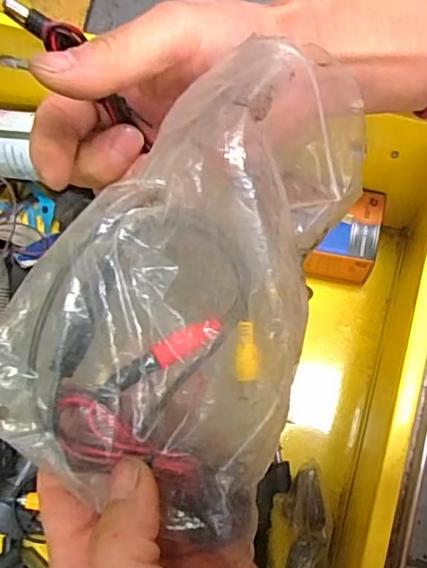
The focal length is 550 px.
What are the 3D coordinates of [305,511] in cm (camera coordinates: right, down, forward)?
(6.0, 14.8, 34.2)

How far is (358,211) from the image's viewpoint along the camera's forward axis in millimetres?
427

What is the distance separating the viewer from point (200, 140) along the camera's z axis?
0.21m

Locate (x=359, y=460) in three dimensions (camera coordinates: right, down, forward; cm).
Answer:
(11.9, 14.3, 42.6)

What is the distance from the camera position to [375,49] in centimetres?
29.1

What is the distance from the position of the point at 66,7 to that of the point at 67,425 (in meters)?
0.83

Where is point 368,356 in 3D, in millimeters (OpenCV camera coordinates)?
(132, 62, 451)

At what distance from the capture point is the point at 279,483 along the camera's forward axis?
399mm

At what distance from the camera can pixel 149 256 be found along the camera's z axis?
224 millimetres

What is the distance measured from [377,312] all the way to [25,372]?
1.091 feet

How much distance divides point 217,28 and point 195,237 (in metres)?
0.10

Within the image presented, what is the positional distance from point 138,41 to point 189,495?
187mm

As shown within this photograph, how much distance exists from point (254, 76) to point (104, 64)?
0.210 feet

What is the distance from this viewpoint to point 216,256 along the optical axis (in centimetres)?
20.9

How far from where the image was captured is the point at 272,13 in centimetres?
27.7

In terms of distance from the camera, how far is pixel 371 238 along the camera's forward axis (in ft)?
1.39

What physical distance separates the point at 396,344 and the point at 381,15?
0.26 m

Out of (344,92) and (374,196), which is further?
(374,196)

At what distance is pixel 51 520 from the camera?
21.2 centimetres
